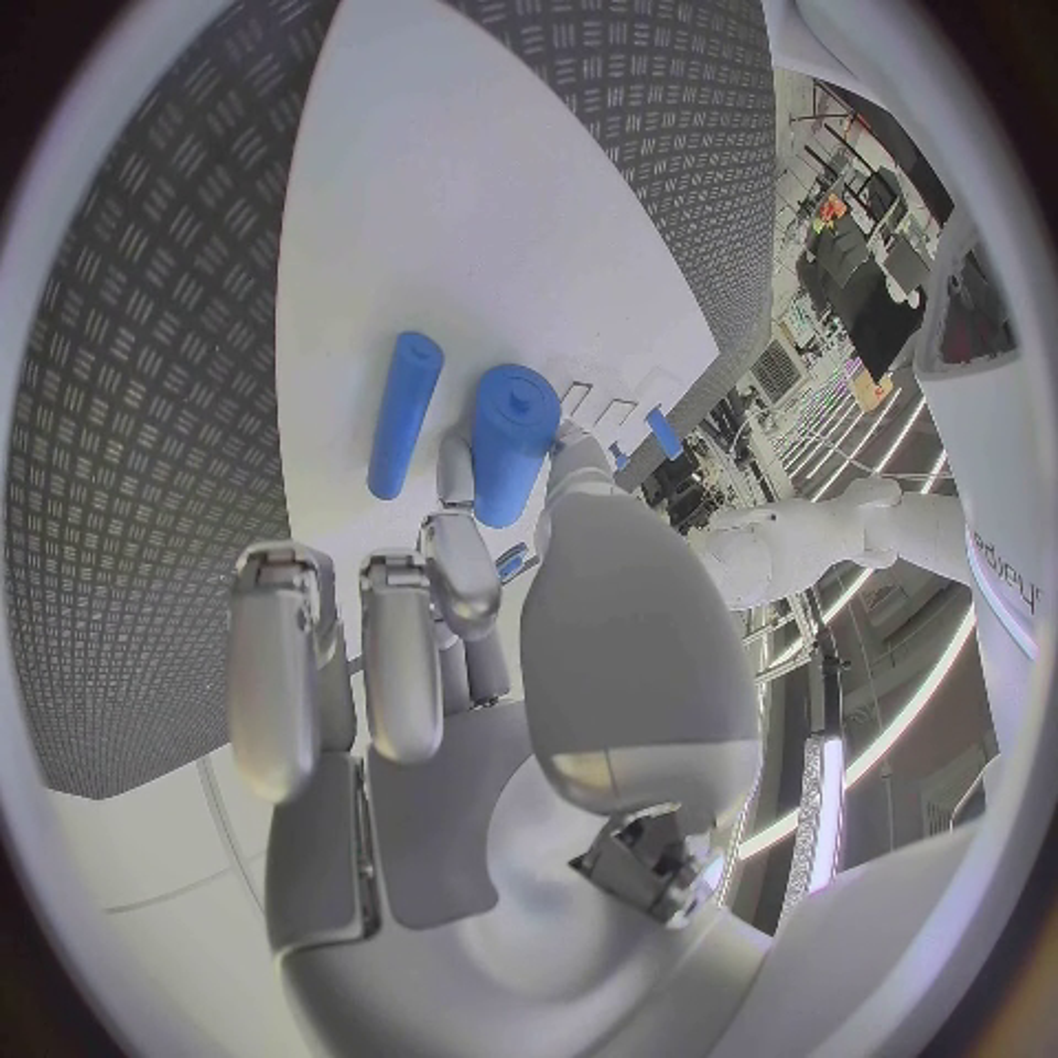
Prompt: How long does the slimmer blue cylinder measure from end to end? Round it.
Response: around 2 inches

